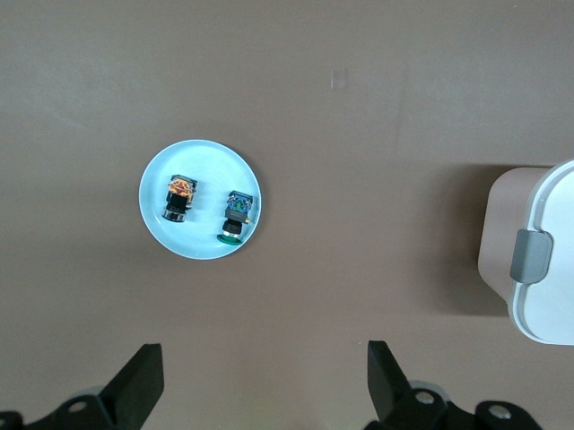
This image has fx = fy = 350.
Q: Do you need to move left to be aligned with the grey clip seen at x=529, y=255? Return a boolean.
A: False
Q: Estimate how far from the lens the grey clip seen at x=529, y=255 is.
A: 408 mm
